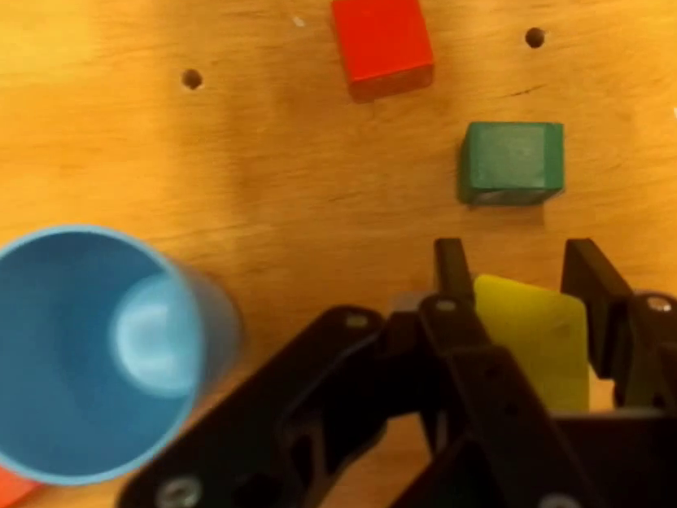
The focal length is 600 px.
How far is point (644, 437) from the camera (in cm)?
9.2
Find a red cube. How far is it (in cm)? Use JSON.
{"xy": [378, 19], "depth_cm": 25.0}
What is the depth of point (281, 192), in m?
0.272
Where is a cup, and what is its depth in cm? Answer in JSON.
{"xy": [93, 332], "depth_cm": 24.7}
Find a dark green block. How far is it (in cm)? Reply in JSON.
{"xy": [513, 153], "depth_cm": 23.4}
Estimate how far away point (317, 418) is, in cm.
9.8
